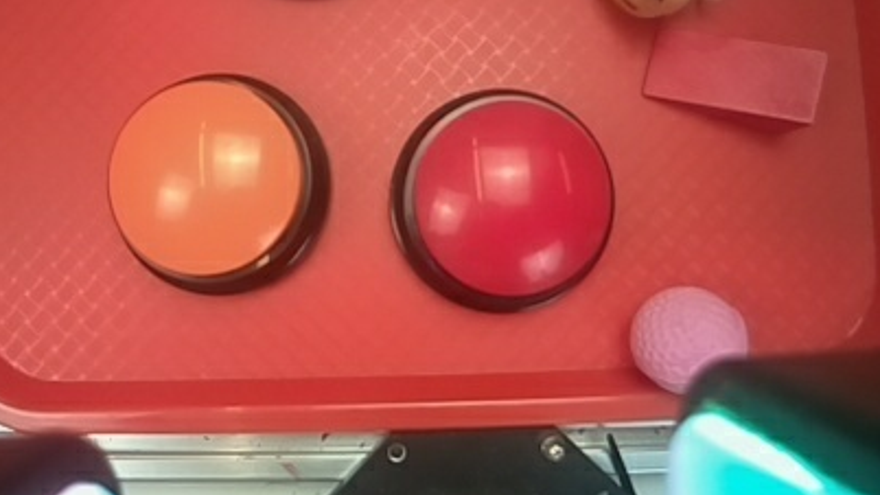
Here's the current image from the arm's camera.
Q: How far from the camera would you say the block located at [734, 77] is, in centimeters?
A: 30.2 cm from the camera.
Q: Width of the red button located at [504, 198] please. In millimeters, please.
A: 83 mm, roughly.
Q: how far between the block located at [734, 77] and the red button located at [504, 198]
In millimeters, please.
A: That's roughly 119 mm.
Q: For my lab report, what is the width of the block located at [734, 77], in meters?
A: Probably around 0.033 m.
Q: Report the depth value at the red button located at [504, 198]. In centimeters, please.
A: Maybe 27.0 cm.
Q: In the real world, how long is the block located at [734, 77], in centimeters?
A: close to 7.3 cm
